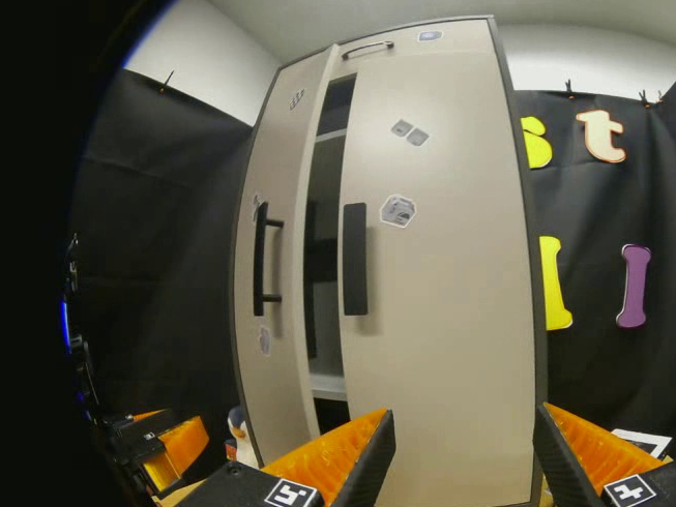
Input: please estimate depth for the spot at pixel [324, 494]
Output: 7.2 centimeters
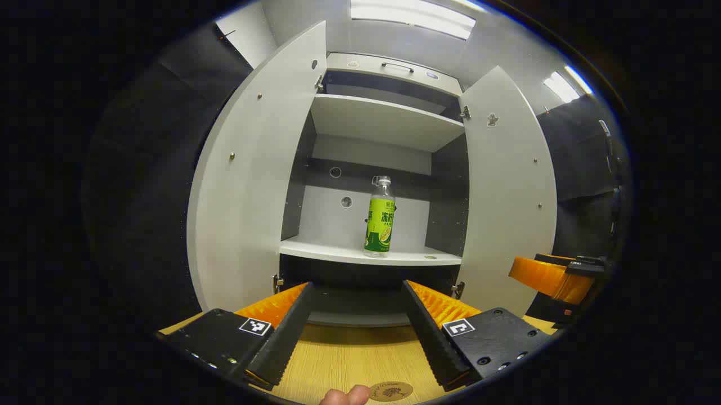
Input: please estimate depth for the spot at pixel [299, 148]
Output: 43.4 centimeters
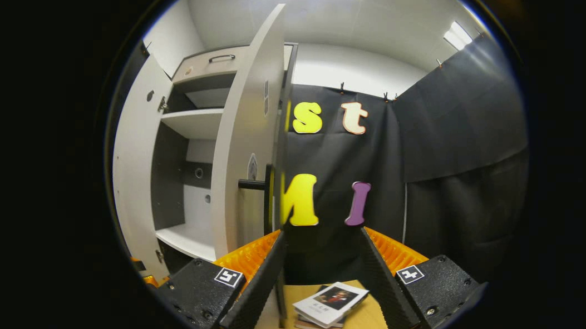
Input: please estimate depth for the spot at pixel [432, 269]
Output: 4.6 centimeters
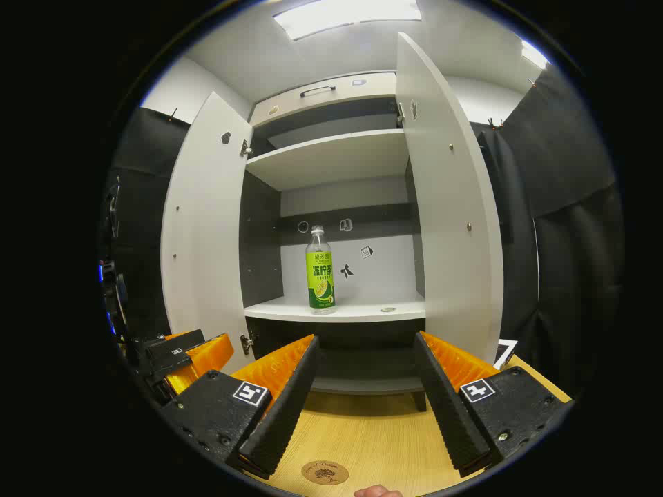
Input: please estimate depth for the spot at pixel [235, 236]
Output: 57.5 centimeters
